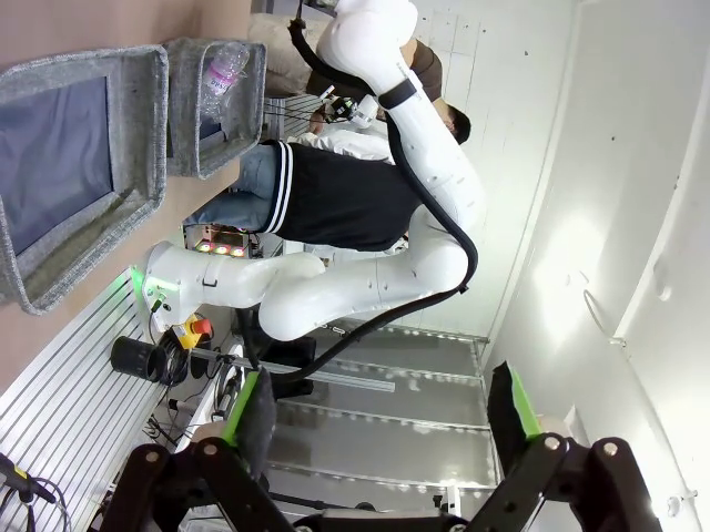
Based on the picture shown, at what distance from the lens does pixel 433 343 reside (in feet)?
13.539

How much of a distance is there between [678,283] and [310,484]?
2703mm

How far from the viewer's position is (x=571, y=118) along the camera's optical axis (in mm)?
2673

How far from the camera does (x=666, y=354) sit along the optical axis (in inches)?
58.30

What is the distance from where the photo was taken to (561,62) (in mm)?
2646

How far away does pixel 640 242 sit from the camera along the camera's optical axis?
5.863 ft

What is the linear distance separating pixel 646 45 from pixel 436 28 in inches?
63.64

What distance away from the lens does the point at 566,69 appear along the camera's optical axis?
265.7 cm

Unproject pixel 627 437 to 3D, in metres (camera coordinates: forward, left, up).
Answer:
(1.636, -1.403, -0.860)

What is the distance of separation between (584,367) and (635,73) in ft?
6.089

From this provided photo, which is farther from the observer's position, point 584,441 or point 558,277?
point 558,277

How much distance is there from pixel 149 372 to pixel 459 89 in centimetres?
298.7

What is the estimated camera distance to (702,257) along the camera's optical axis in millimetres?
1296

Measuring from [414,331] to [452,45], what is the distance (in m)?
2.781

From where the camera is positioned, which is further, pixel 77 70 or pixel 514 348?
pixel 514 348

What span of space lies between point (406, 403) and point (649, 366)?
219.9 cm

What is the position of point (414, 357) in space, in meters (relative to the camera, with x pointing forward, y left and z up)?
(3.934, -0.566, -0.852)

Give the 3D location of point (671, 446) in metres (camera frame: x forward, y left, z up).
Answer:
(1.278, -1.406, -0.780)

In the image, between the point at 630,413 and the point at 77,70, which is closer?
the point at 77,70

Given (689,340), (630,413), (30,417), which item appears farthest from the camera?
(630,413)

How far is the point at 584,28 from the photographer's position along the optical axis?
2.363 metres

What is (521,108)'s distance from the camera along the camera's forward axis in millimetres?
2888

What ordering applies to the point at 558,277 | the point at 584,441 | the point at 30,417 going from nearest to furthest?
the point at 30,417 → the point at 584,441 → the point at 558,277
